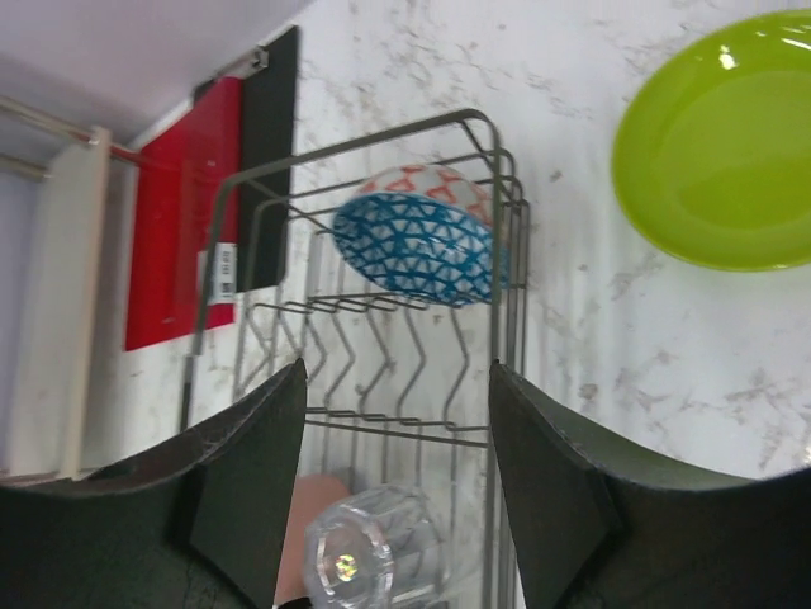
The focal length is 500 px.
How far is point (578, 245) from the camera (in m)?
0.341
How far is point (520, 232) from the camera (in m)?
0.367
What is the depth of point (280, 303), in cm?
50.8
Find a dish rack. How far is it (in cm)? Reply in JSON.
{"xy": [398, 364], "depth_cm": 41.1}
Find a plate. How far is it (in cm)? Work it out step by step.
Location: (711, 170)
Opposite edges: (711, 34), (711, 267)
Size in pixels = 267 - 34 = 233 px
Real size ≈ 14.2 cm
Distance from the camera = focal length * real size / size in pixels = 500 * 14.2 / 233 = 30.5 cm
